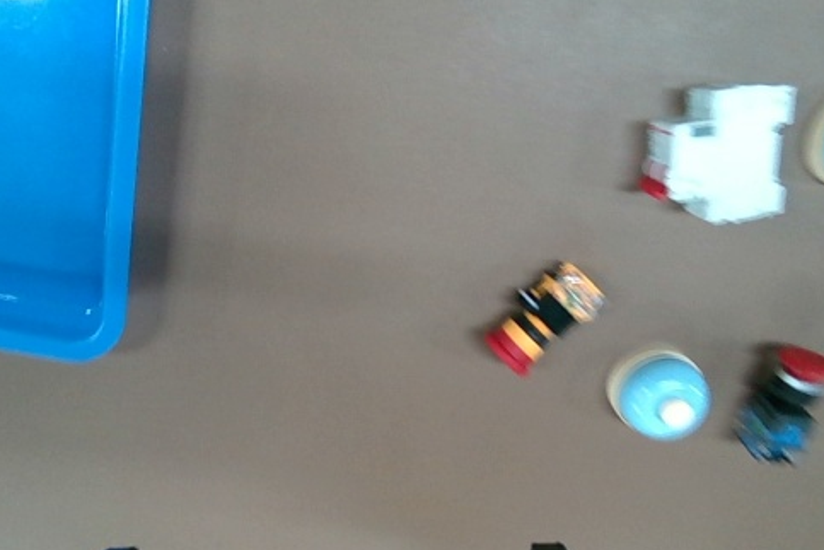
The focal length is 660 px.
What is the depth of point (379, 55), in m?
0.392
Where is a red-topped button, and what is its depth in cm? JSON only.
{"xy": [785, 400], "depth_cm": 45.4}
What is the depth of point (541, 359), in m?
0.468
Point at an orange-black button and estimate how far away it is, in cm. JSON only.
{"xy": [546, 316], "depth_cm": 42.4}
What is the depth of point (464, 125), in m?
0.408
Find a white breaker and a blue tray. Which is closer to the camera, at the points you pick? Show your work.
White breaker: pixel (720, 156), depth ~ 38.2 cm
Blue tray: pixel (87, 333), depth ~ 42.8 cm
Compare the depths: 38.2 < 42.8
Answer: white breaker
